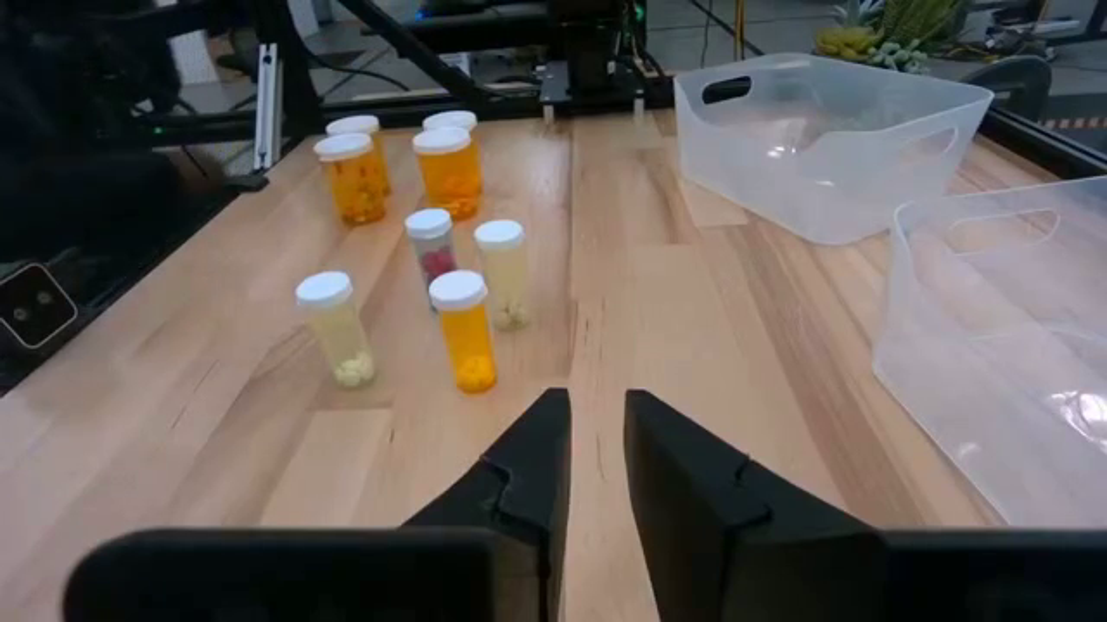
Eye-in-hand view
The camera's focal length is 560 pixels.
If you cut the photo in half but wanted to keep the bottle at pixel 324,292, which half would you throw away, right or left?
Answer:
Right.
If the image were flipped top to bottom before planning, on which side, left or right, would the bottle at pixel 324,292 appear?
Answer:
Left.
